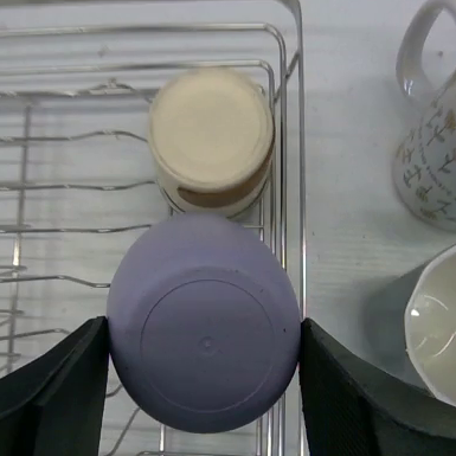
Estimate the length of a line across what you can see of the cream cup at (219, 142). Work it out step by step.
Physical size ≈ 6.3 cm
Edge pixels: (147, 142), (274, 142)
Apparent size = 274 − 147 = 127 px
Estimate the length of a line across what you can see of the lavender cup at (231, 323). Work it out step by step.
Physical size ≈ 5.4 cm
Edge pixels: (108, 323), (300, 323)
Apparent size = 300 − 108 = 192 px
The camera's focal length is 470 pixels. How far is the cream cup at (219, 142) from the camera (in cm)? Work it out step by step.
Depth = focal length × physical size ÷ apparent size = 470 × 6.3 ÷ 127 = 23.3 cm
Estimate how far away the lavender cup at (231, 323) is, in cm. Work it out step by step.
Depth = focal length × physical size ÷ apparent size = 470 × 5.4 ÷ 192 = 13.2 cm
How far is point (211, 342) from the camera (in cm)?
12.4
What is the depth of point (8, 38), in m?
0.37
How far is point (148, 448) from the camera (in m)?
0.32
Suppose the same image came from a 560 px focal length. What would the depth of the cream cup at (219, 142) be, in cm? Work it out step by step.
Depth = focal length × physical size ÷ apparent size = 560 × 6.3 ÷ 127 = 27.8 cm
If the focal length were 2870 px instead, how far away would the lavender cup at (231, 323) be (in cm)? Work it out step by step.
Depth = focal length × physical size ÷ apparent size = 2870 × 5.4 ÷ 192 = 80.7 cm
